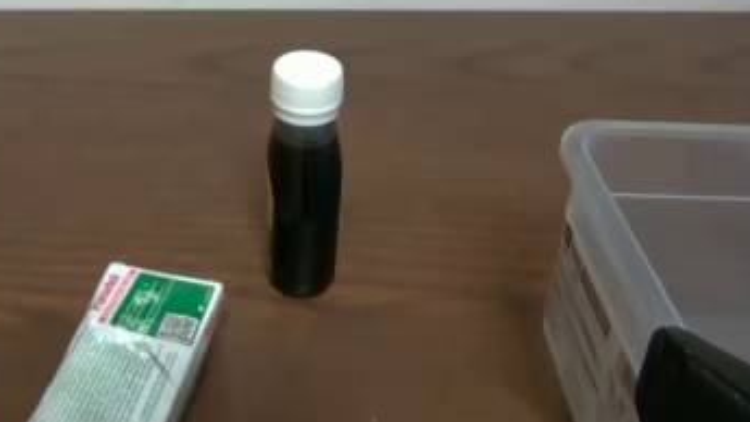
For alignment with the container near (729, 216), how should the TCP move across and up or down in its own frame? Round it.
In the gripper frame, pointing the fingers straight at the container near (729, 216) calls for a shift of 19 cm to the right and 10 cm down.

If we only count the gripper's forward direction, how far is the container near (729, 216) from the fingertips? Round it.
The gripper's remaining advance to be level with the container near (729, 216) is 18 cm.

